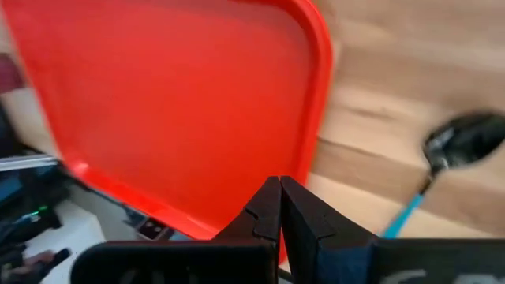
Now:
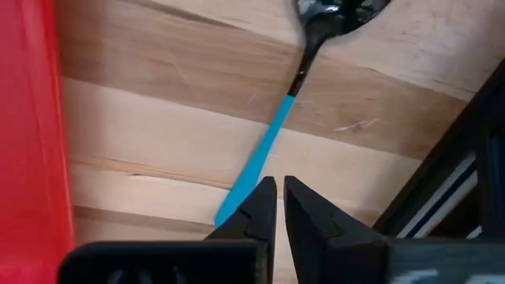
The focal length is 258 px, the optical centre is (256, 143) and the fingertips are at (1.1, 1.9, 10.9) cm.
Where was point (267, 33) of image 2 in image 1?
[407, 162]
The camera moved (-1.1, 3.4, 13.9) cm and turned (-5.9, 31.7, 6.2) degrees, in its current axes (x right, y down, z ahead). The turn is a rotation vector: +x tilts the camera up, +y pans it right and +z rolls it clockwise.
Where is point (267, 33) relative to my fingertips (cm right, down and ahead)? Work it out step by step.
In image 1: (407, 162)
Lens distortion: small
Without the rotation = (407, 162) rotated by (5.9, -31.7, -6.2) degrees = (250, 127)
Shift in y = 127 - 33 = 94 px
Pixels from centre = 127 - 143 = -16 px
Depth = (focal length * move down - pixels from centre * move ahead) / shift = (258 * 3.4 - (-16) * 13.9) / 94 = (877.2 - (-222.4)) / 94 = 1099.6 / 94 = 11.7 cm
Right of the camera = (x - centre x) * depth / focal length = (267 - 256) * 11.7 / 258 = 0.5 cm
Down from the camera = (y - centre y) * depth / focal length = (33 - 143) * 11.7 / 258 = -5.0 cm
From the fingertips = (right, down, depth) - fingertips = (0.5, -5.0, 11.7) - (1.1, 1.9, 10.9) = (-0.6, -6.9, 0.8) cm
Would closing now pinch that exact spot? no
